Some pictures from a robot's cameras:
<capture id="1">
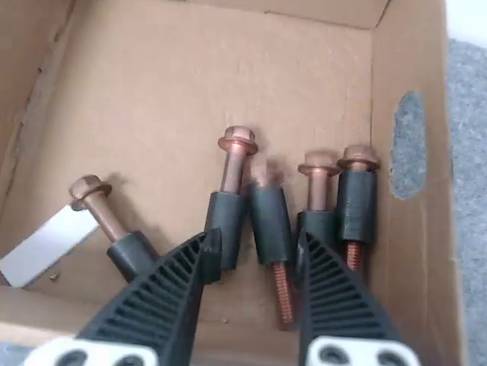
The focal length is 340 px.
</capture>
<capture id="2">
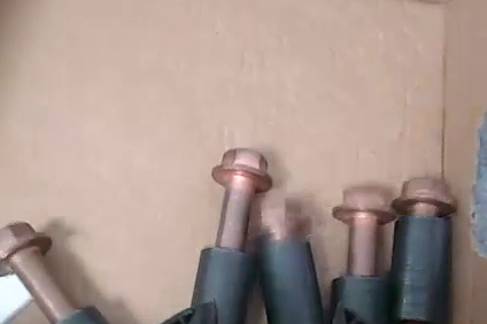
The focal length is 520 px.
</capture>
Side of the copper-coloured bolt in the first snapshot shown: right.
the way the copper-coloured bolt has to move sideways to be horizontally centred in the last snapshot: left.
